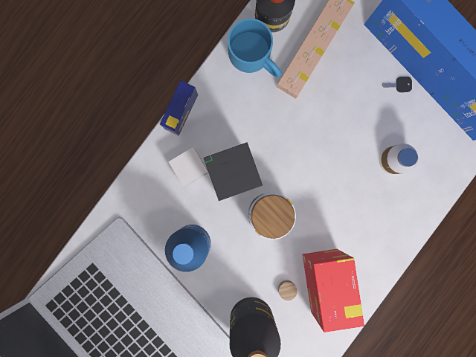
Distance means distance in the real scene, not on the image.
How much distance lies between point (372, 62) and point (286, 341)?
20.37 inches

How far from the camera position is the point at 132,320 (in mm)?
1087

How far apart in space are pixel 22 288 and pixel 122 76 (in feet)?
2.267

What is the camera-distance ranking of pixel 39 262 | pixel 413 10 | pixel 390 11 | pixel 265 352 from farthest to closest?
pixel 39 262, pixel 390 11, pixel 413 10, pixel 265 352

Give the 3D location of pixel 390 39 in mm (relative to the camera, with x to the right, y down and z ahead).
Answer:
(261, -238, 1068)

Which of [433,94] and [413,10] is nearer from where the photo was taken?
[413,10]

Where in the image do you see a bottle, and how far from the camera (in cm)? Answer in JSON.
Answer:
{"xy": [187, 248], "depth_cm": 90.6}

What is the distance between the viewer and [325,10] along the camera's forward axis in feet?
3.539

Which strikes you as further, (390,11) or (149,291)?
(149,291)

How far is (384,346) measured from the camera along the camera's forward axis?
1.841 m

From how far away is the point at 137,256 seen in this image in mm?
1089

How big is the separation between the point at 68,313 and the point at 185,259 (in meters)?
0.309

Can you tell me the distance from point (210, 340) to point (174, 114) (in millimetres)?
397

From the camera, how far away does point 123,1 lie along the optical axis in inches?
73.26

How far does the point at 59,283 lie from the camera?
108.7 cm

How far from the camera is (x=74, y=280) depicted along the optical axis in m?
1.087

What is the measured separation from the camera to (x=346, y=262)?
0.946 metres

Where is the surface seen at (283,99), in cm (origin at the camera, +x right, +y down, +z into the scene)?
(8.2, -14.1, 111.0)
